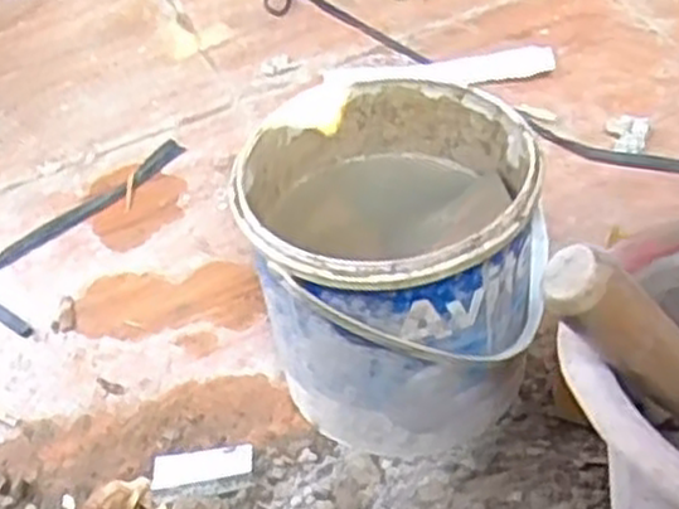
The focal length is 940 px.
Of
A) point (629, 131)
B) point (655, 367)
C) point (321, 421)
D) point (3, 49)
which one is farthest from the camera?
point (3, 49)

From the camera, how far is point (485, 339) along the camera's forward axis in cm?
56.8

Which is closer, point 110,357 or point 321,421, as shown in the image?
point 321,421

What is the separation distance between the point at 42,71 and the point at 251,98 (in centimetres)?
21.9

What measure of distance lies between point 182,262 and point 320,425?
0.657ft

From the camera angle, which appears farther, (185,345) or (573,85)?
(573,85)

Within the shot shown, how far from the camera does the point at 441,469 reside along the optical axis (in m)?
0.61

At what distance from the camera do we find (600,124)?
2.672 feet

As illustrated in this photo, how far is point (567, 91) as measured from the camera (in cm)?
84.9

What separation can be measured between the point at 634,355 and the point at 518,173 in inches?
8.67

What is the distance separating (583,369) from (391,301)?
0.456 feet

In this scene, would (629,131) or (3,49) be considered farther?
(3,49)

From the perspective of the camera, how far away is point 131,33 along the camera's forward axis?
95.1 centimetres

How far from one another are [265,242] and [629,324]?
214 mm

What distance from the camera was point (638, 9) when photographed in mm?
901

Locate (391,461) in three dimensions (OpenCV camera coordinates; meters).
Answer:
(0.034, 0.137, 0.626)

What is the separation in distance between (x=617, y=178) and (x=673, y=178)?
4.3 centimetres

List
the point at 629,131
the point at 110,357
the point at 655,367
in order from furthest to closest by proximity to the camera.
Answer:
the point at 629,131, the point at 110,357, the point at 655,367

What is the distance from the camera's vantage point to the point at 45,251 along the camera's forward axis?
77.3cm

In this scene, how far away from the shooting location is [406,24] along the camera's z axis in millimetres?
926

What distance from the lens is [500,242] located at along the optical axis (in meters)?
0.51

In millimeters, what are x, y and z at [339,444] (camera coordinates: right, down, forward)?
(0, 128, 639)

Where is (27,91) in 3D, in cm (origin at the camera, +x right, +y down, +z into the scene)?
(-30.3, -15.8, 90.6)
